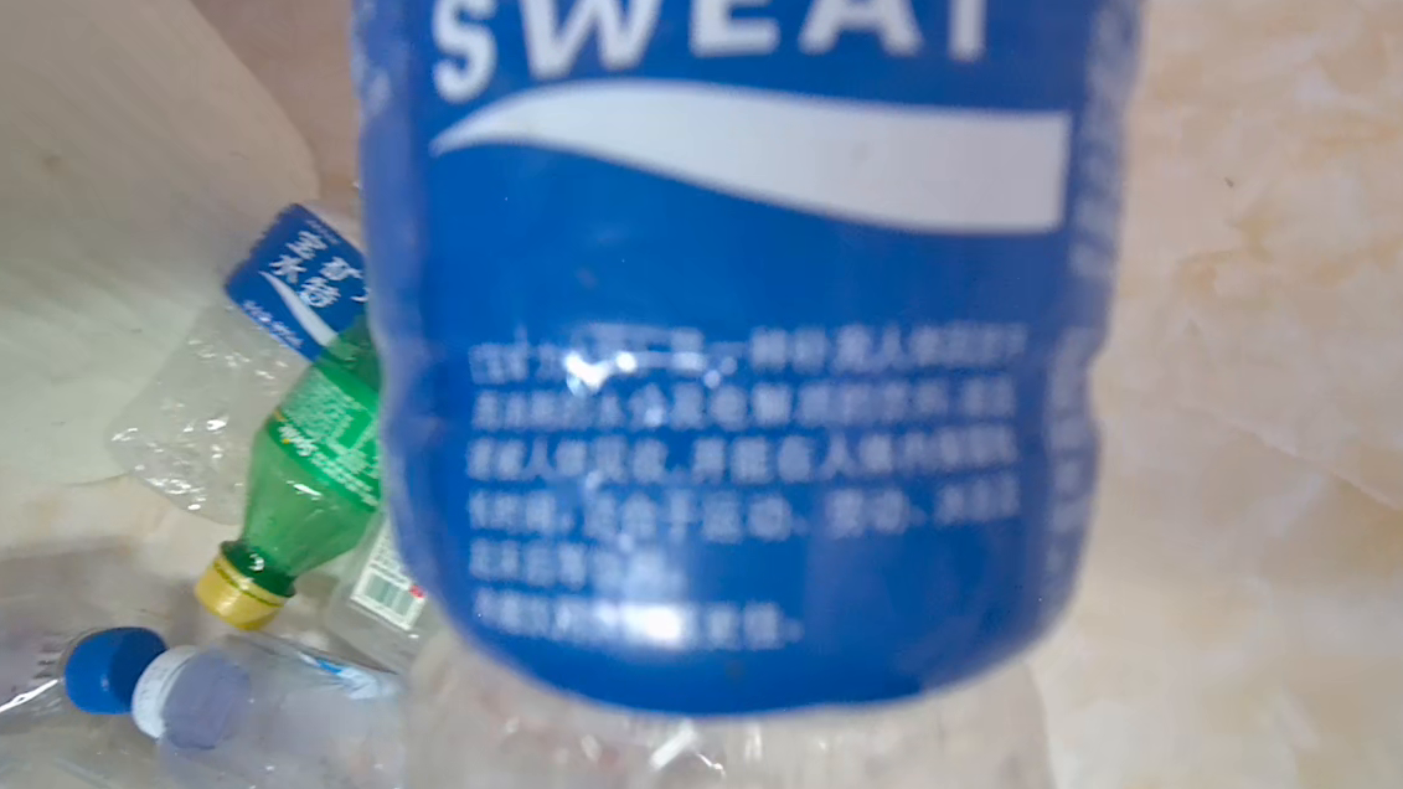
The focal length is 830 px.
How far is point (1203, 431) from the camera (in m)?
0.273
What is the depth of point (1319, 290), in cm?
27.8
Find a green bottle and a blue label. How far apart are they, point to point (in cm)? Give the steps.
Green bottle: at (308, 500), depth ≈ 30.8 cm
Blue label: at (299, 283), depth ≈ 33.4 cm
Offset across the image ≈ 8.0 cm
Depth offset = 33.4 - 30.8 = 2.6 cm
Distance = √(offset across the image² + depth offset²) = √(8.0² + 2.6²) = 8.4 cm
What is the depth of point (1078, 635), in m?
0.262
